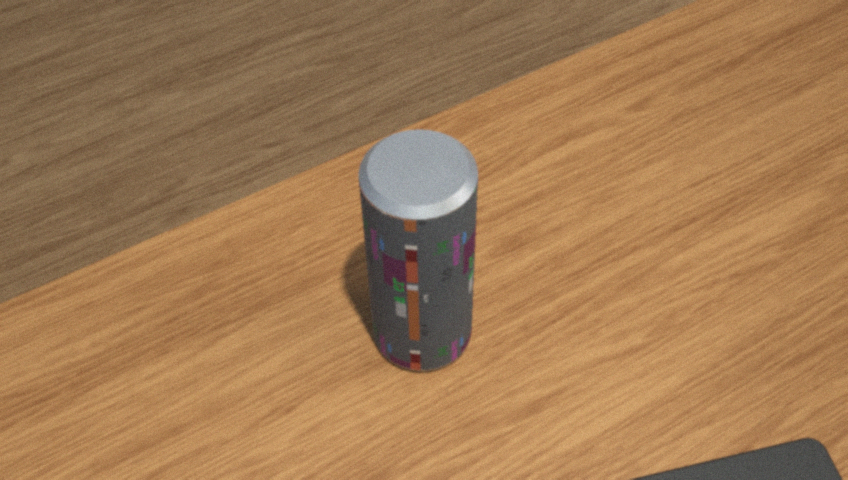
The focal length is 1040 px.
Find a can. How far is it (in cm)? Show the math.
Pixel: (420, 246)
Opposite edges: (365, 250), (474, 250)
Size in the image = 474 - 365 = 109 px
Real size ≈ 5.1 cm
Distance = focal length * real size / size in the image = 1040 * 5.1 / 109 = 48.7 cm
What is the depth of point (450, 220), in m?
0.453
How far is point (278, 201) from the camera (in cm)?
62.3
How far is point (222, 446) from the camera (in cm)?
52.5
